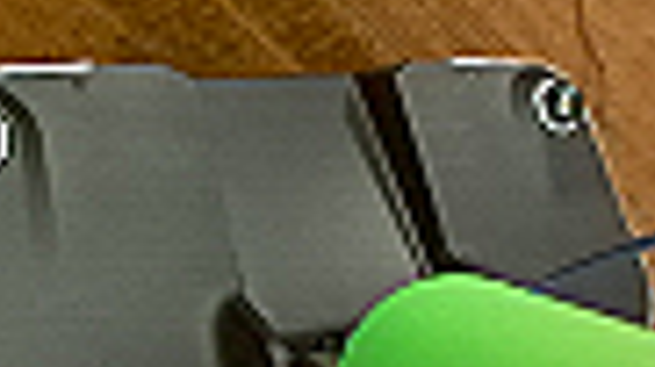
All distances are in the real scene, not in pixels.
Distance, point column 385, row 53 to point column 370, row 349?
I get 82.8 centimetres.
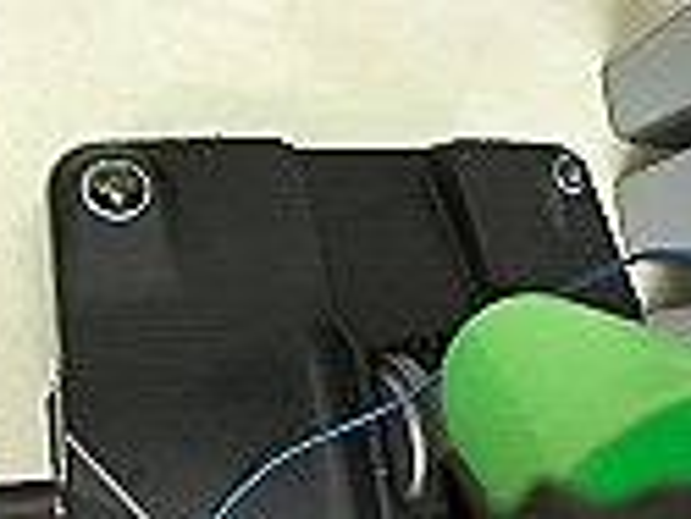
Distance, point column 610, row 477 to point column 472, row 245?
I get 40.9 centimetres.
